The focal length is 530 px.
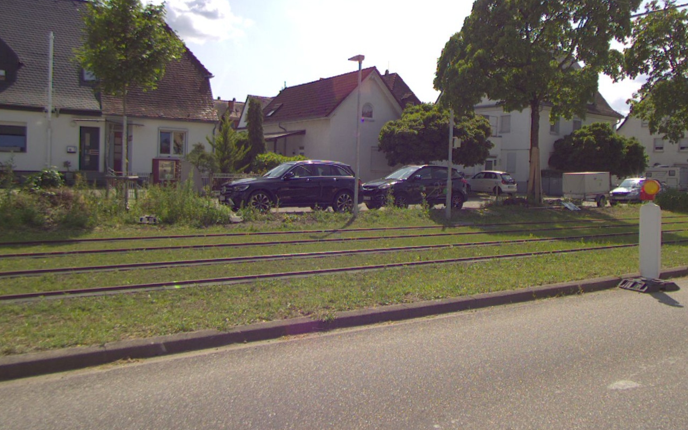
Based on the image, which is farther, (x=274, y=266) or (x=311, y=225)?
(x=311, y=225)

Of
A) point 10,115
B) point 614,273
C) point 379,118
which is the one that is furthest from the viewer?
point 379,118

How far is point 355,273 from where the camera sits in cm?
818

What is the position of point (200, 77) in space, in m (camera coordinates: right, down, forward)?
(-8.14, -7.47, 29.36)

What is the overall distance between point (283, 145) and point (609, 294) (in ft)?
104

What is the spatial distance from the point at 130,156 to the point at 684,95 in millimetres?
30672

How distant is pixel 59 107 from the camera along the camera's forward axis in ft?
79.2

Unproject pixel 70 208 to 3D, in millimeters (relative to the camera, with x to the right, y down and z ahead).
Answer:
(-6558, -156, 12667)

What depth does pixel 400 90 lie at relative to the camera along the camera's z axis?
178ft

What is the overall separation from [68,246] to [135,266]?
2.70 m

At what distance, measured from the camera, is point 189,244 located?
34.9 ft

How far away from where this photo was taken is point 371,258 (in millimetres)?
9555

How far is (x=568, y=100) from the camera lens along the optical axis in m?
25.7

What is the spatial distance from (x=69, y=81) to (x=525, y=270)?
24481 millimetres

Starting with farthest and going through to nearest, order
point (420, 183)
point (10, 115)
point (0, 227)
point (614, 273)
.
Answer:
point (10, 115) > point (420, 183) > point (0, 227) > point (614, 273)

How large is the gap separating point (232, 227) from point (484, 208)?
32.7 feet

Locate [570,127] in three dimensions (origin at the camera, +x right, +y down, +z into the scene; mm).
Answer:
(17227, -6348, 39507)

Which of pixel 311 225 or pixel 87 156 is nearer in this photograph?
pixel 311 225

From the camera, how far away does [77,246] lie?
33.4 feet

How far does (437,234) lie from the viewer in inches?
510

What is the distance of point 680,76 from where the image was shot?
31.3m

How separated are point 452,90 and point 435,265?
1235cm

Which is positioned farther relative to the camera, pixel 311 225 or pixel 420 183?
pixel 420 183
